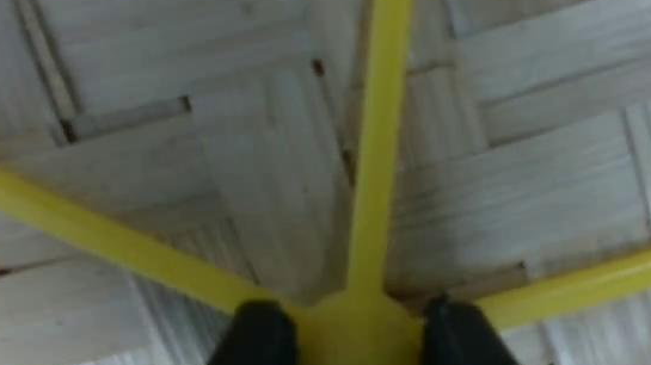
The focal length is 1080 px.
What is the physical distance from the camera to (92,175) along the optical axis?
119 mm

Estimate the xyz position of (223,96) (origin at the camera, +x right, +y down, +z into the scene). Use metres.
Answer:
(-0.011, -0.009, 0.117)

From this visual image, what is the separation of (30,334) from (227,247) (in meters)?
0.02

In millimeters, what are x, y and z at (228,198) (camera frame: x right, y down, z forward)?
(-11, 2, 119)

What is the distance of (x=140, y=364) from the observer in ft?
0.40

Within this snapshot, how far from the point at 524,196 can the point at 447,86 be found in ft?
0.05

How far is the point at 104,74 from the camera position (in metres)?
0.12

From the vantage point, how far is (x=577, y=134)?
4.65 inches

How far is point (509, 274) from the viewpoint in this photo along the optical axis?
12.2 cm

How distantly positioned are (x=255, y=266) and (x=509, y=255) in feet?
0.09

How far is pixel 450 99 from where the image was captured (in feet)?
0.39

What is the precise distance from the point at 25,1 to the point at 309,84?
0.03 meters

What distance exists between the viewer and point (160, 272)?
11.9cm

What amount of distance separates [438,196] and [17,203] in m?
0.05

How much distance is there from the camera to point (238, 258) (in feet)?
0.40

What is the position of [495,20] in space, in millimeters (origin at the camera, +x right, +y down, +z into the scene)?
(18, -17, 115)

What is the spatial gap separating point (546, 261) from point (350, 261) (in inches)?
0.89

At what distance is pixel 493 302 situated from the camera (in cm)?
12.2
